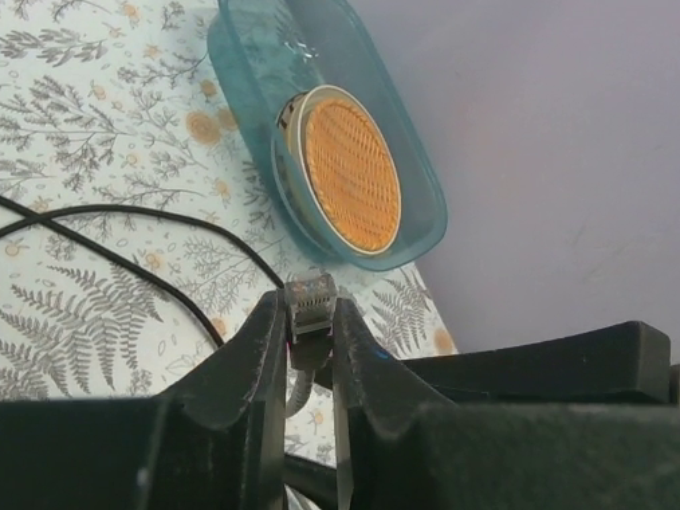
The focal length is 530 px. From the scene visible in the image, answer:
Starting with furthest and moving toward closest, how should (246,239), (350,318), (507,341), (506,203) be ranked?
(507,341) → (506,203) → (246,239) → (350,318)

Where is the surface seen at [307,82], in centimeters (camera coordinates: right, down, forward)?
(-4.2, -22.4, 68.0)

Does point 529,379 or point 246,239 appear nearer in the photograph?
point 529,379

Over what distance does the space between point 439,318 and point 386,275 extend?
0.356 ft

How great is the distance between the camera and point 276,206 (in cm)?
56.8

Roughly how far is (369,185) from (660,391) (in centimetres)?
50.9

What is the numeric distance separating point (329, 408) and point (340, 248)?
6.28 inches

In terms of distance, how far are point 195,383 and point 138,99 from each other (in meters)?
0.464

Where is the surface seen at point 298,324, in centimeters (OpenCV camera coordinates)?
(-1.0, 1.6, 12.4)

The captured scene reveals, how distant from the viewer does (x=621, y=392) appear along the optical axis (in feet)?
0.447

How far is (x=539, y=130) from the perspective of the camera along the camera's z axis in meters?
0.632

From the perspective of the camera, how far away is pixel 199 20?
0.581 m

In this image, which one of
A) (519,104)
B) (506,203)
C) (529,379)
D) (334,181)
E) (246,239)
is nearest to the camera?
(529,379)

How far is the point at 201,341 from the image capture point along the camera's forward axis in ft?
1.464

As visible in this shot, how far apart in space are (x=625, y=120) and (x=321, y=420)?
1.496 ft

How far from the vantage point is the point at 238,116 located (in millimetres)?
539

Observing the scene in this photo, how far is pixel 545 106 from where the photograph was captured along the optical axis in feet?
2.038

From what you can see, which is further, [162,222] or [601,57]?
[601,57]

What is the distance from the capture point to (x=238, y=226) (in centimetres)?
51.9

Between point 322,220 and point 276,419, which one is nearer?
point 276,419

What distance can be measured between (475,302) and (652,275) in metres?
0.218

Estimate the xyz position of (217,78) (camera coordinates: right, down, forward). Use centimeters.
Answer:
(-13.0, -18.7, 54.9)

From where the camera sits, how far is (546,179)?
0.644 meters
